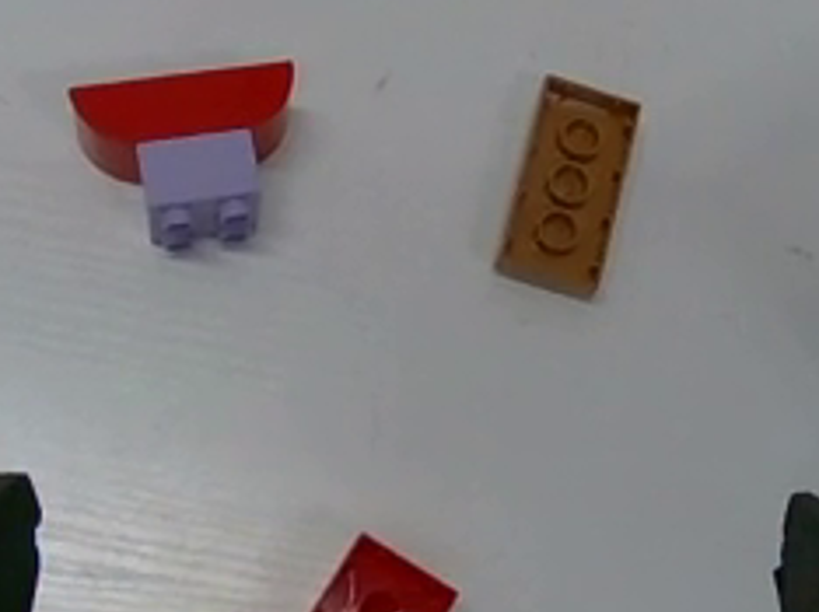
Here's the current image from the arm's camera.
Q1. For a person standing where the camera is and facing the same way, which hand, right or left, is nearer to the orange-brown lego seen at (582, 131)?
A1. right

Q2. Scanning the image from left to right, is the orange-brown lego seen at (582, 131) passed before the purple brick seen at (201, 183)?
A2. no

